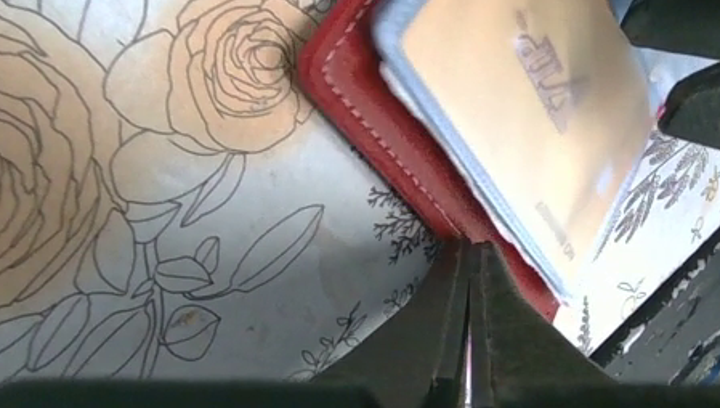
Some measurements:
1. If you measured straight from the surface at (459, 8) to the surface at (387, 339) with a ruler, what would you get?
My estimate is 62 mm.
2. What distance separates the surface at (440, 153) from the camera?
I'd say 132 mm.
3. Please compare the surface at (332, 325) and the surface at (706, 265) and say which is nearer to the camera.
That would be the surface at (332, 325).
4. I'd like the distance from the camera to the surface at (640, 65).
About 169 mm from the camera.
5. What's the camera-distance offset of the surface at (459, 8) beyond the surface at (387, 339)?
Close to 29 mm.
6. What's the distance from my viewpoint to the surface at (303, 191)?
I'd say 122 mm.
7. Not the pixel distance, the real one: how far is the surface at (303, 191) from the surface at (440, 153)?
It's about 28 mm.
